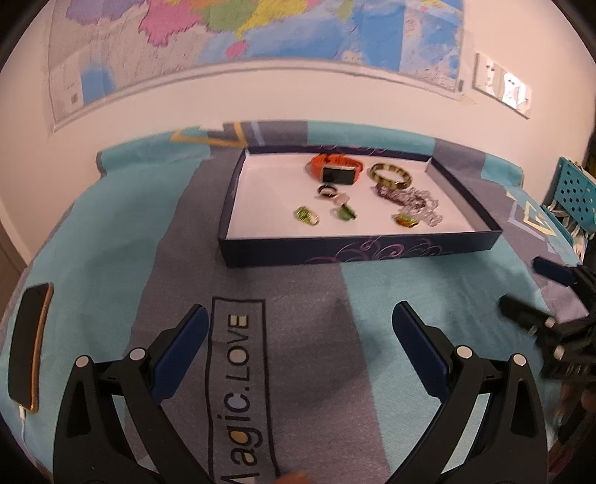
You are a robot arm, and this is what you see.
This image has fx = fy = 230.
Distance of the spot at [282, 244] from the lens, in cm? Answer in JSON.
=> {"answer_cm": 16.8}
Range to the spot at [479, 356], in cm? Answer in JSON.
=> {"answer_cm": 12.1}
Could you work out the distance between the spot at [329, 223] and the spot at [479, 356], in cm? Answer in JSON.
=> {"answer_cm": 18.7}
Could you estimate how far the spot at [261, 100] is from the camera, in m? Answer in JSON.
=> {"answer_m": 0.328}
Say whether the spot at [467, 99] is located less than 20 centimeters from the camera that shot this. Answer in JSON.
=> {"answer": false}
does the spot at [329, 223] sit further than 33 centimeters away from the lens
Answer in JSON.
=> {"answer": false}
